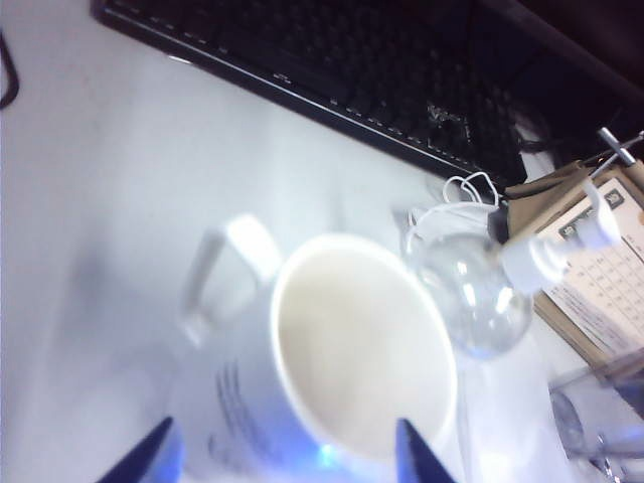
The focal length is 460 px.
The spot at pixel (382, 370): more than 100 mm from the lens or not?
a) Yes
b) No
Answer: a) Yes
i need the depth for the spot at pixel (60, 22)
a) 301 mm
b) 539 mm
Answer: a) 301 mm
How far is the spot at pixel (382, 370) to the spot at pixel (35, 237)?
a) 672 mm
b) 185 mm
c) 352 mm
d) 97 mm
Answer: b) 185 mm
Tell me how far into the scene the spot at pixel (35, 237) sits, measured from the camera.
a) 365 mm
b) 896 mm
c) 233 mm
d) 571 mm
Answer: c) 233 mm
